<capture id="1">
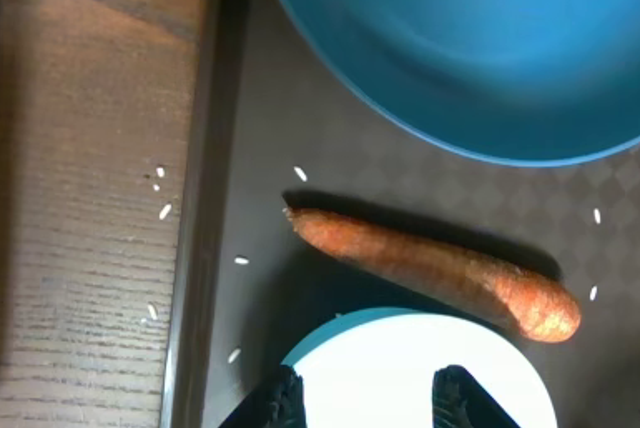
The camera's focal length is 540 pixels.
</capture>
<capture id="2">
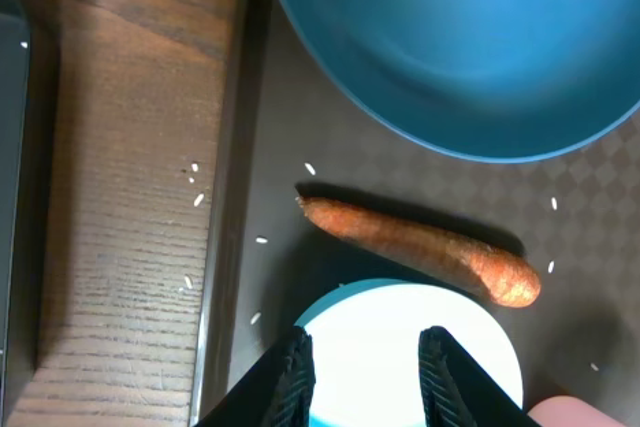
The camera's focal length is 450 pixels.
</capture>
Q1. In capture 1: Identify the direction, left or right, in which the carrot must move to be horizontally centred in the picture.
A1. Left.

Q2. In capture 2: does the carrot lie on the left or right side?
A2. Right.

